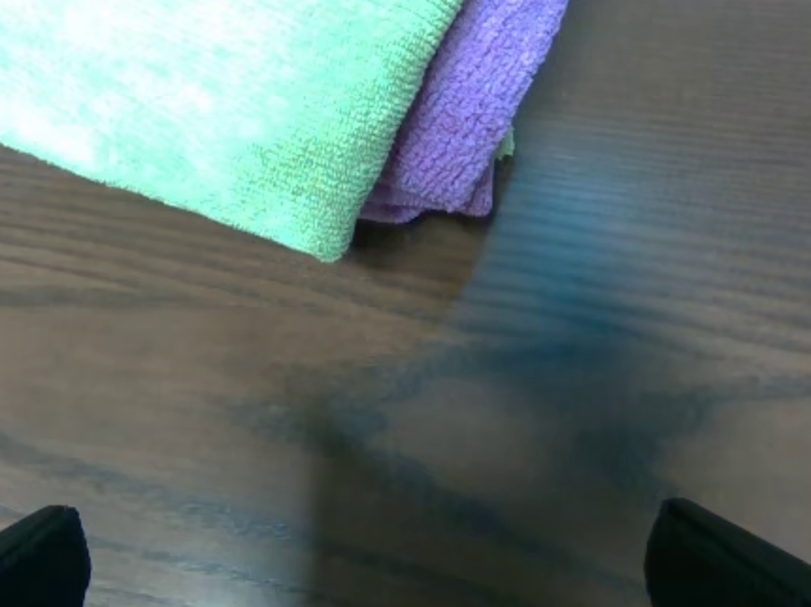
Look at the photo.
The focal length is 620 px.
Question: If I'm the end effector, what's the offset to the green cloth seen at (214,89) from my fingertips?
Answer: Head 34 millimeters left, 56 millimeters up and 89 millimeters forward.

